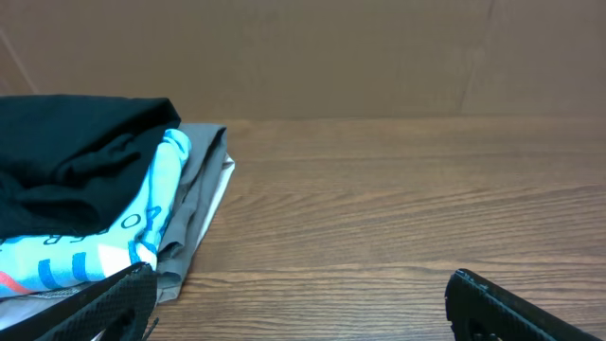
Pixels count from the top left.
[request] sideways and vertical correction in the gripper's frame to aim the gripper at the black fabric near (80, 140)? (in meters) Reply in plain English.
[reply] In gripper coordinates, pointing the fingers straight at the black fabric near (80, 140) calls for a shift of 0.198 m to the left and 0.022 m down.
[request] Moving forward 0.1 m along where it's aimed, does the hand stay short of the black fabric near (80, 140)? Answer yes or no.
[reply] yes
